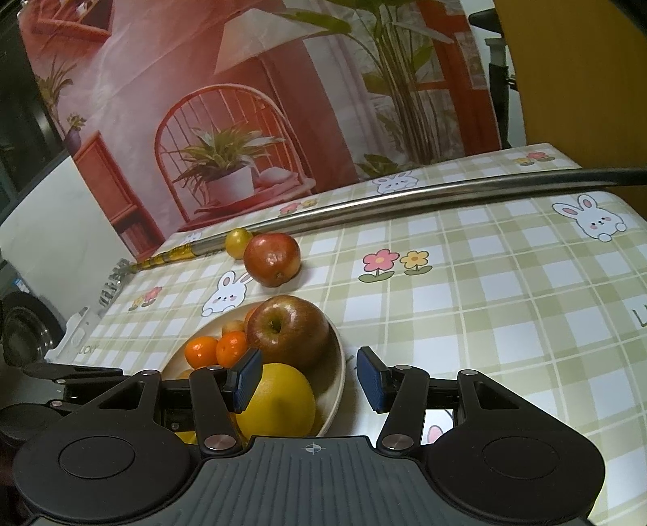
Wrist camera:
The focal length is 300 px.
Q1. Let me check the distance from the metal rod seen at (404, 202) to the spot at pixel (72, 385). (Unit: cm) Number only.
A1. 40.1

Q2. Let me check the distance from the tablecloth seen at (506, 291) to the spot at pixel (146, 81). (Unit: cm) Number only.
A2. 90.3

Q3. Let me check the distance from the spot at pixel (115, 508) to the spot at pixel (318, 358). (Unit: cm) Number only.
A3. 19.8

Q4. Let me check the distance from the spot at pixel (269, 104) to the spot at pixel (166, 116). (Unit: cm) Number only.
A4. 29.3

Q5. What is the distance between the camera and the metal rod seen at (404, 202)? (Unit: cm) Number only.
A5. 37.1

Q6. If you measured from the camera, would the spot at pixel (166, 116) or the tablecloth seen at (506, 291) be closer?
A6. tablecloth seen at (506, 291)

